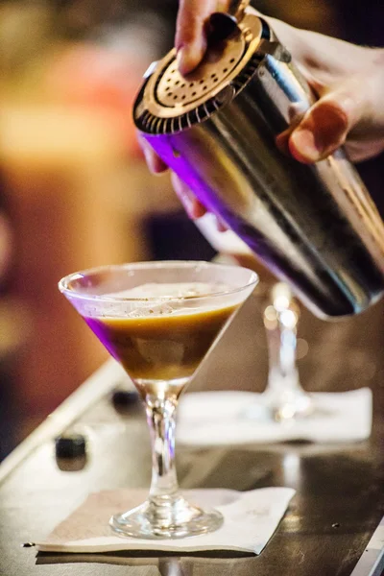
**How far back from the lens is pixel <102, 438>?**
35.9 inches

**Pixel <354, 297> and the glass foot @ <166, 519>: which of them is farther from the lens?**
pixel <354, 297>

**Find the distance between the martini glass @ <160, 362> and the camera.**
30.0 inches

